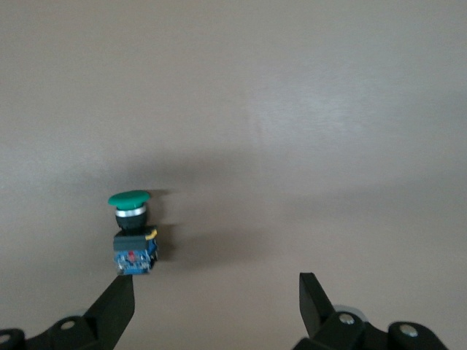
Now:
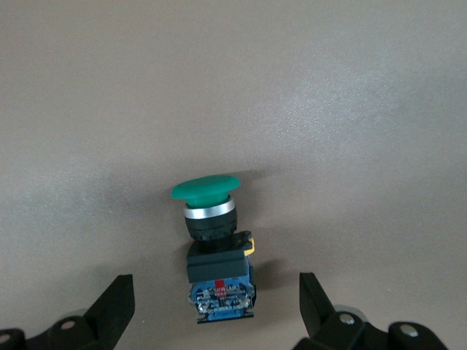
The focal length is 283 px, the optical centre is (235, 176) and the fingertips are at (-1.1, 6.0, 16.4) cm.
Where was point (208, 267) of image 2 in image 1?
[125, 243]
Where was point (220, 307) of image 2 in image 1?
[130, 267]
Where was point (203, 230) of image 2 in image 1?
[123, 223]
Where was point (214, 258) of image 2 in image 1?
[129, 239]
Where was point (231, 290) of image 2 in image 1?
[137, 258]
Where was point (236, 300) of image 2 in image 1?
[140, 263]
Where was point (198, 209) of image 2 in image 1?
[123, 211]
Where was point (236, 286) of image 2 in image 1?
[140, 256]
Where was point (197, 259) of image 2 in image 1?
[119, 238]
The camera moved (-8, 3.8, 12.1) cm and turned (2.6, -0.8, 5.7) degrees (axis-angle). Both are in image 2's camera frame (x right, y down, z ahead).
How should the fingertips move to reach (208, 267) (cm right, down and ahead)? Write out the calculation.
Match in image 1: (125, 243)
Lens distortion: small
With the camera's turn undone = (125, 243) rotated by (-2.6, 0.8, -5.7) degrees = (136, 267)
Parallax in x = 136 - 208 = -72 px
Pixels from centre = 136 - 235 = -99 px
Depth = (focal length * move right - pixels from centre * move ahead) / parallax = (283 * (-8) - (-99) * 12.1) / (-72) = (-2264 - (-1197.9)) / (-72) = -1066.1 / (-72) = 14.8 cm
Right of the camera = (x - centre x) * depth / focal length = (208 - 235) * 14.8 / 283 = -1.4 cm
Down from the camera = (y - centre y) * depth / focal length = (267 - 176) * 14.8 / 283 = 4.8 cm
From the fingertips = (right, down, depth) - fingertips = (-1.4, 4.8, 14.8) - (-1.1, 6.0, 16.4) = (-0.3, -1.2, -1.6) cm
Between the fingers? maybe
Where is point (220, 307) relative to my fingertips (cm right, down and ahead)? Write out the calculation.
Match in image 1: (130, 267)
Lens distortion: small
With the camera's turn undone = (130, 267) rotated by (-2.6, 0.8, -5.7) degrees = (143, 291)
Parallax in x = 143 - 220 = -77 px
Pixels from centre = 143 - 235 = -92 px
Depth = (focal length * move right - pixels from centre * move ahead) / parallax = (283 * (-8) - (-92) * 12.1) / (-77) = (-2264 - (-1113.2)) / (-77) = -1150.8 / (-77) = 14.9 cm
Right of the camera = (x - centre x) * depth / focal length = (220 - 235) * 14.9 / 283 = -0.8 cm
Down from the camera = (y - centre y) * depth / focal length = (307 - 176) * 14.9 / 283 = 6.9 cm
From the fingertips = (right, down, depth) - fingertips = (-0.8, 6.9, 14.9) - (-1.1, 6.0, 16.4) = (0.3, 0.9, -1.5) cm
Between the fingers? yes
